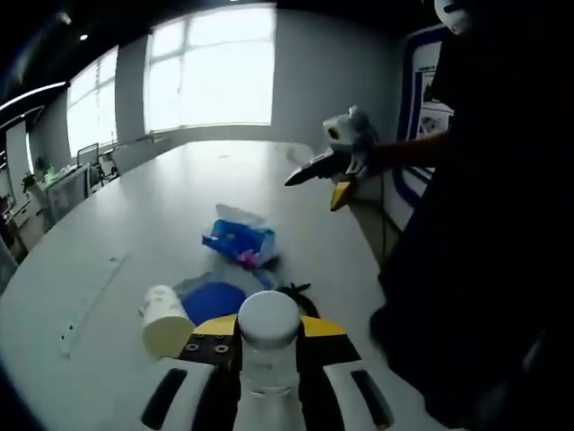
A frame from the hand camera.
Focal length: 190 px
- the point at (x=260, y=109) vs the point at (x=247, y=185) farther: the point at (x=260, y=109)
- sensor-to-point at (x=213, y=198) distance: 22.9 inches
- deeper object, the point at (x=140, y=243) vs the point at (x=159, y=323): the point at (x=140, y=243)
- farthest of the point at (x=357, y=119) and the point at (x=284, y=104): the point at (x=284, y=104)
